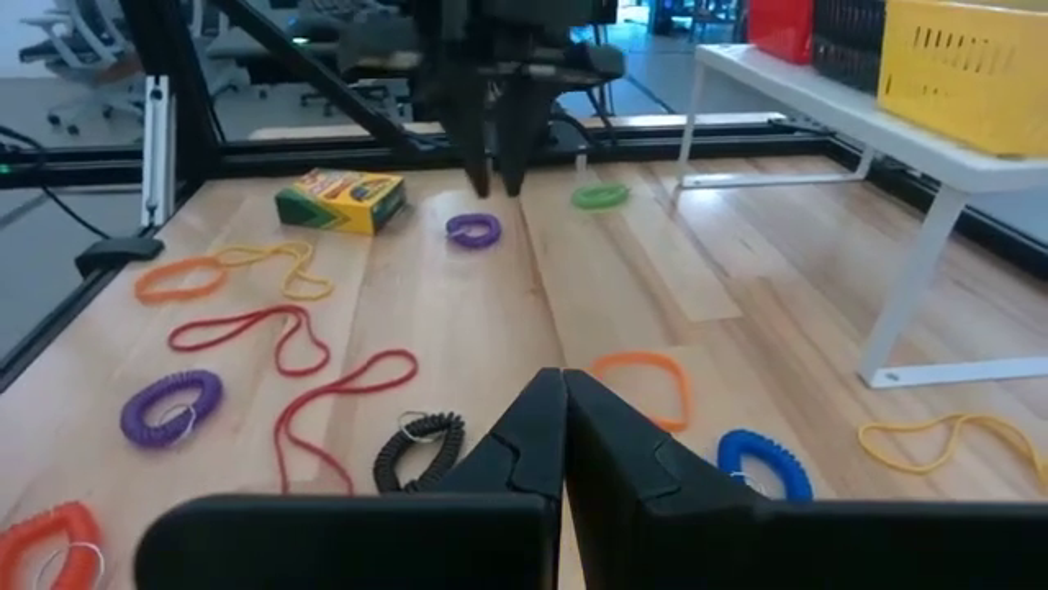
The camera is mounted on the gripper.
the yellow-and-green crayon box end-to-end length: 11 cm
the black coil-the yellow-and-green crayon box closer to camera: the black coil
